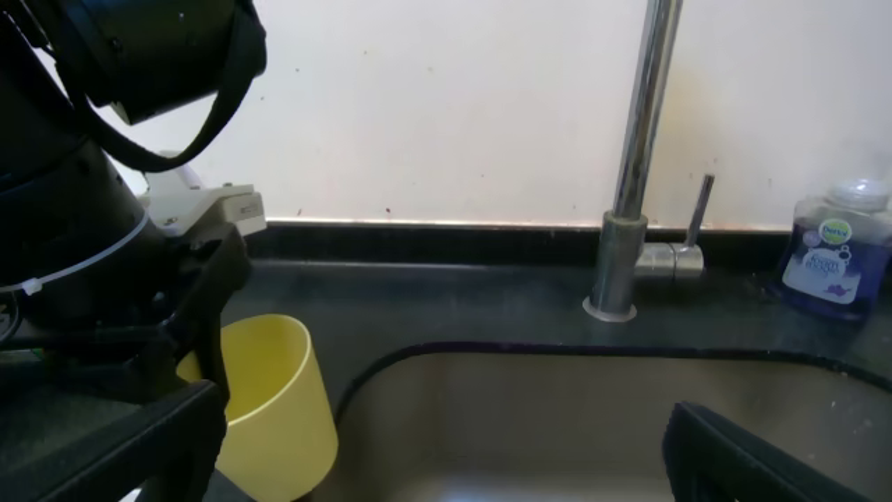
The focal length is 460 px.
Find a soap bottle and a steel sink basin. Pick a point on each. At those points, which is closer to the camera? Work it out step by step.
Soap bottle: pixel (831, 271), depth ~ 41.6 cm
Steel sink basin: pixel (481, 427), depth ~ 36.1 cm
Compare the depths: 36.1 < 41.6
Closer to the camera: steel sink basin
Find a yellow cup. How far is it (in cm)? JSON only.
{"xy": [280, 444], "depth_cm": 22.2}
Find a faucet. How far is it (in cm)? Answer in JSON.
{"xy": [630, 258], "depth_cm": 39.6}
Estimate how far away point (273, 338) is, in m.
0.261
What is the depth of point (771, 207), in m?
0.498
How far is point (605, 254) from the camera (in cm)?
40.2
